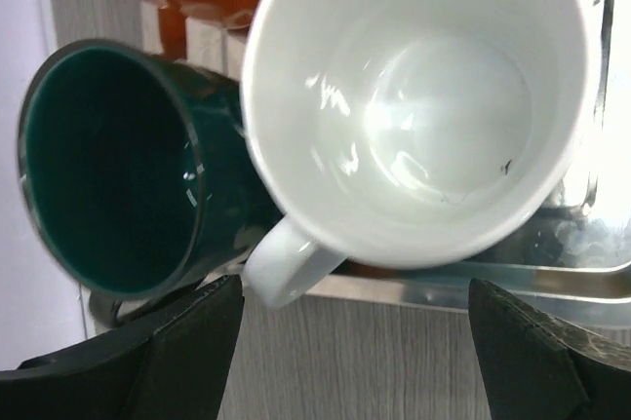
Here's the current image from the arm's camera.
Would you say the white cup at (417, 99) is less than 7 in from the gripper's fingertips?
Yes
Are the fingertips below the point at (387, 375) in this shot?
No
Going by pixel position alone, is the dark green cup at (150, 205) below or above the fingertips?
Above
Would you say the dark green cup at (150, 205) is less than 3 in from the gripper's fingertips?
No
